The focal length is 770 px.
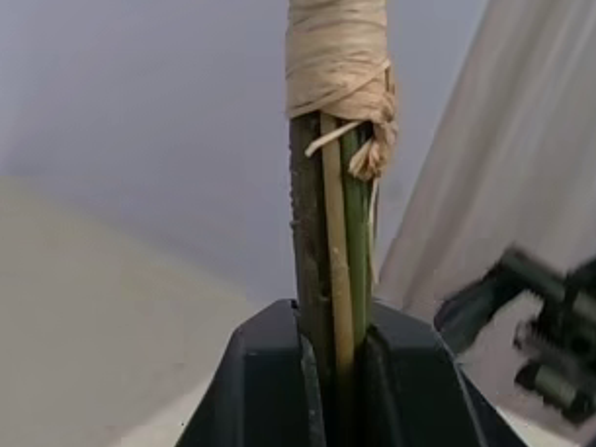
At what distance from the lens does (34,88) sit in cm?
86.3

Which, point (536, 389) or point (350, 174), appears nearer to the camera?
point (350, 174)

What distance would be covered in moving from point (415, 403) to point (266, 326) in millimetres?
19

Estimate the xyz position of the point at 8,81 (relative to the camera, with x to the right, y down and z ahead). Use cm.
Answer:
(-31.4, -15.5, 82.6)

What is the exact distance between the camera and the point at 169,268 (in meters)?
0.790

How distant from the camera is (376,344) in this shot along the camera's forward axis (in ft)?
0.263

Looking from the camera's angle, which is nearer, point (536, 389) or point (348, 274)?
point (348, 274)

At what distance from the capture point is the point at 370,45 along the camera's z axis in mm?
84

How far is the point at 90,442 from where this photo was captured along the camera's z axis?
447mm

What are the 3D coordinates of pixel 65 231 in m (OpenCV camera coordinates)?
(-0.242, 0.009, 0.788)

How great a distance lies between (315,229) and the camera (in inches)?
3.24

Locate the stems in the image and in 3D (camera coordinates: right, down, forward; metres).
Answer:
(329, 170), at (0.003, -0.005, 0.082)

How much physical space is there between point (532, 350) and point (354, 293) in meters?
0.283

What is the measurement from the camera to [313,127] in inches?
3.26

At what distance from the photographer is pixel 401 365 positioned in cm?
7.6
